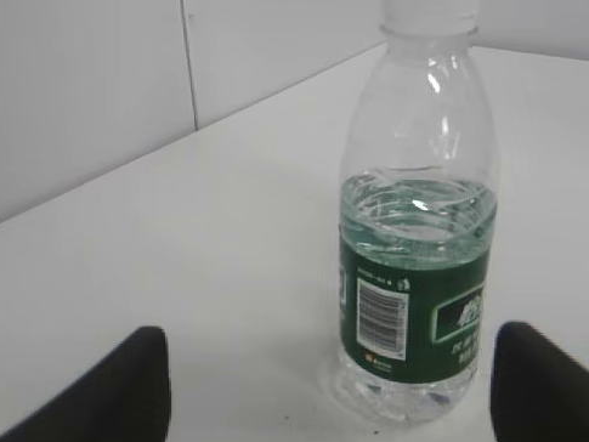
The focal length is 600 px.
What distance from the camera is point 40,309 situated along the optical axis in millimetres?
328

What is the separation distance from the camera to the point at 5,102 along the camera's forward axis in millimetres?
390

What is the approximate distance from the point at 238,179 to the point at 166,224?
0.256 ft

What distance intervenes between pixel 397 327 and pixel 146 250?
0.197m

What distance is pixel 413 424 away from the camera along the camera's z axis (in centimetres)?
25.3

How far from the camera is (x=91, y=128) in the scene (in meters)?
0.451

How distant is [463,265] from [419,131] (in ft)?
0.169

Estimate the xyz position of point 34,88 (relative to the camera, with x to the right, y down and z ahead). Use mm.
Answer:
(-172, -89, 403)

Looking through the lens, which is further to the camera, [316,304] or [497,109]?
[497,109]

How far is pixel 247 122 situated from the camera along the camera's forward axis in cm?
55.7

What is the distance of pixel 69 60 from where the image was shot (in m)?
0.419

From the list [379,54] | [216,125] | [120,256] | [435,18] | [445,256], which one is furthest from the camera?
[379,54]

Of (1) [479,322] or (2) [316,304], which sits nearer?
(1) [479,322]

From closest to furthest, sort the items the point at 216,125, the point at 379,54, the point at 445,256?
the point at 445,256 → the point at 216,125 → the point at 379,54

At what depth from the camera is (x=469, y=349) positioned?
0.241m

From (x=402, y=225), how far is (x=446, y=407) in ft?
0.288

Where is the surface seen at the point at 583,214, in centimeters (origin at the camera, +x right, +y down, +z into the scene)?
(19.3, -0.5, 39.4)

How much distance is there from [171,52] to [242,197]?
0.497 feet

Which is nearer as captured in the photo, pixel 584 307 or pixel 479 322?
pixel 479 322

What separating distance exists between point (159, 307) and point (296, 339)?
78 mm

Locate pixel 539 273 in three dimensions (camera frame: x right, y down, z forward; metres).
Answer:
(0.140, 0.030, 0.340)

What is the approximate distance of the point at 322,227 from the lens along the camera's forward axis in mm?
394

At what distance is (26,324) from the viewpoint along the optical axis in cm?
31.8
